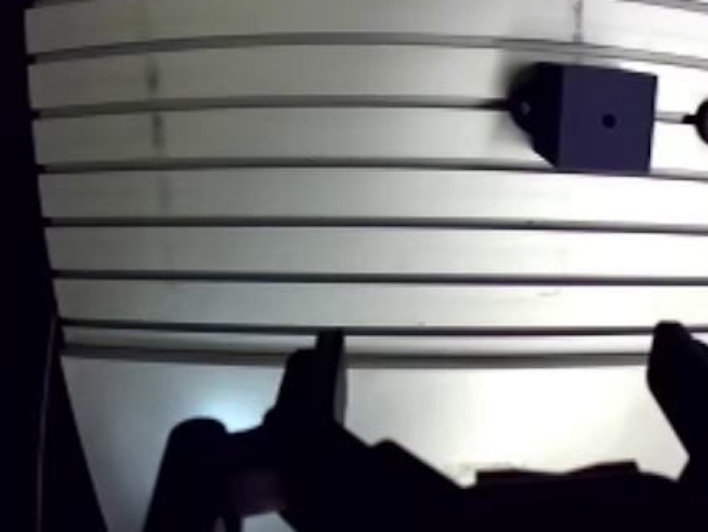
The depth of the spot at (307,47) is 47.8 cm.
Of the spot at (80,245) and the spot at (634,15), the shallower in depth is the spot at (634,15).
The spot at (479,174) appears at a camera distance of 50.8 cm.
As far as I can tell, the spot at (340,316) is 55.5 cm from the camera.
Looking through the camera, the spot at (94,408) is about 58.5 cm away.
